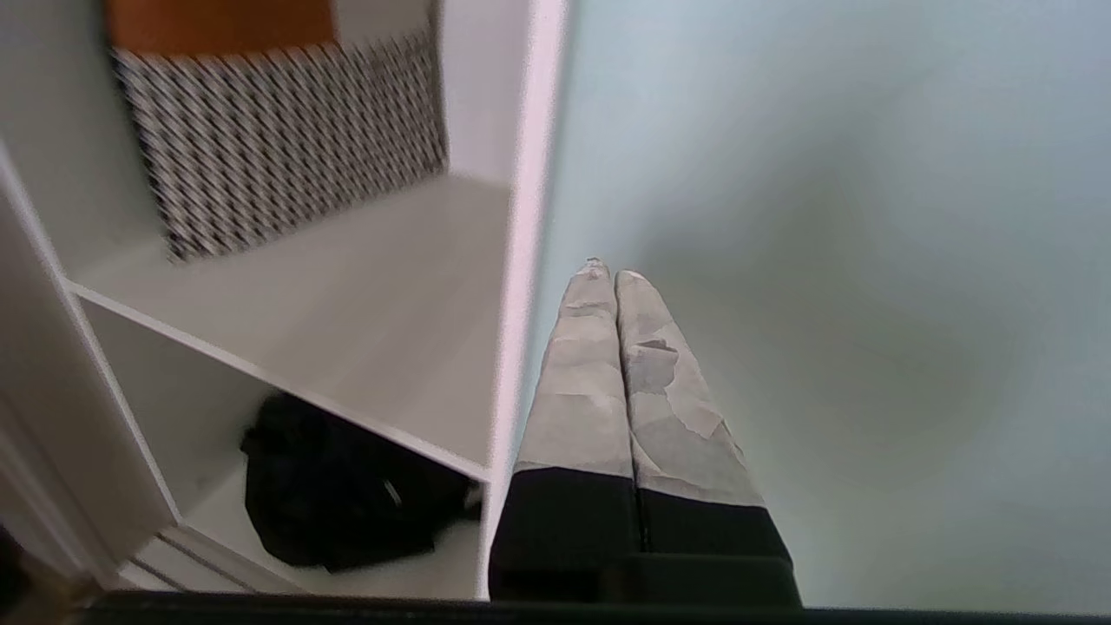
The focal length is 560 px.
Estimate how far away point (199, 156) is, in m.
0.549
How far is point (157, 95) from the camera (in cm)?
50.3
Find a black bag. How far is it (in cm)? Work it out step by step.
Location: (352, 500)
Opposite edges: (248, 460), (433, 546)
Size in the image = √((433 − 248)² + (546 − 460)²) = 204 px
Physical size ≈ 31.3 cm
Distance = focal length × physical size ÷ size in the image = 560 × 31.3 ÷ 204 = 85.9 cm
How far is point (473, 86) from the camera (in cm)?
77.3
